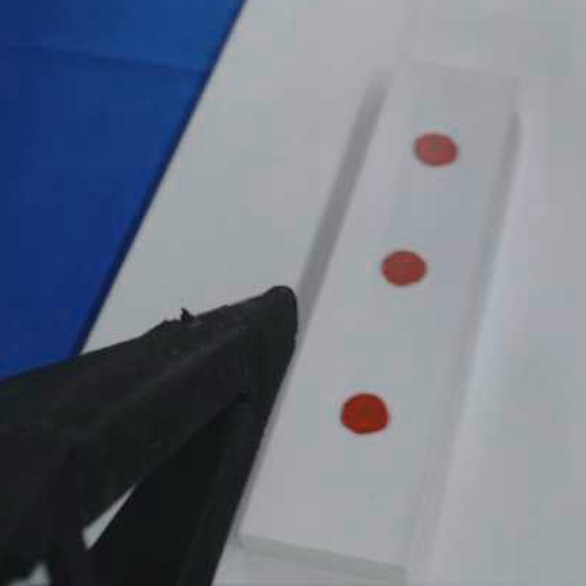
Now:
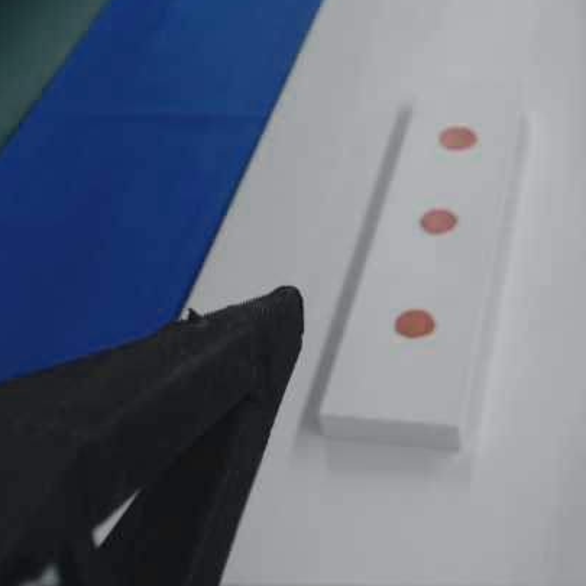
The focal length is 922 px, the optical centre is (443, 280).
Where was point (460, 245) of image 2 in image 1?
[427, 303]
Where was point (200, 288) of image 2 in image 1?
[109, 308]
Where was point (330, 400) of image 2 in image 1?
[252, 516]
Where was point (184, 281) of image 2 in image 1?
[91, 298]
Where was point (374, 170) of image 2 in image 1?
[331, 166]
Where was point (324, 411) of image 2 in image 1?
[244, 530]
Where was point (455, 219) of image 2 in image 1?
[423, 266]
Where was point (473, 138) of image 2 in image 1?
[454, 151]
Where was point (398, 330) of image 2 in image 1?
[344, 422]
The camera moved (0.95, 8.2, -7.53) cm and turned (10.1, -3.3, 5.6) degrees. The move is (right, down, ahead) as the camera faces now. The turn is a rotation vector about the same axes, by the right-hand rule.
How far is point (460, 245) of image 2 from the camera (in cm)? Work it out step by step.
Match in image 1: (427, 303)
Lens distortion: small
Corrected for the turn = (427, 303) rotated by (-10.1, 3.3, -5.6) degrees = (491, 467)
Parallax in y = 467 − 245 = 222 px
Pixels from centre = 467 − 280 = 187 px
Depth = (focal length × move down − pixels from centre × move ahead) / parallax = (922 × 8.2 − 187 × (-7.53)) / 222 = (7560.4 − (-1408.11)) / 222 = 8968.51 / 222 = 40.4 cm
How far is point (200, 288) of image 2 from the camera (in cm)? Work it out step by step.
Match in image 1: (109, 308)
Lens distortion: small
Corrected for the turn = (109, 308) rotated by (-10.1, 3.3, -5.6) degrees = (173, 501)
Parallax in y = 501 − 288 = 213 px
Pixels from centre = 501 − 280 = 221 px
Depth = (focal length × move down − pixels from centre × move ahead) / parallax = (922 × 8.2 − 221 × (-7.53)) / 213 = (7560.4 − (-1664.13)) / 213 = 9224.53 / 213 = 43.3 cm
